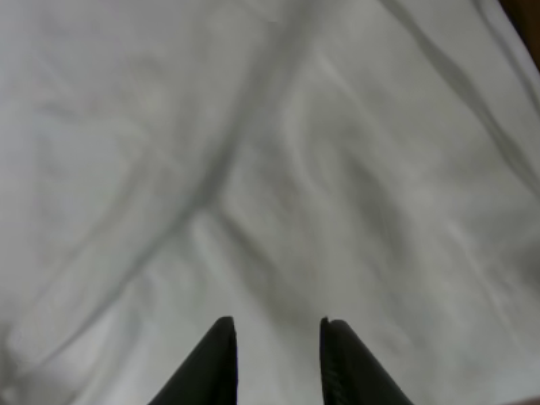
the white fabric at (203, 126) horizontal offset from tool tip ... Left by 0.032 metres
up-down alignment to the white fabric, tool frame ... Up by 0.020 metres
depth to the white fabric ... 0.164 metres
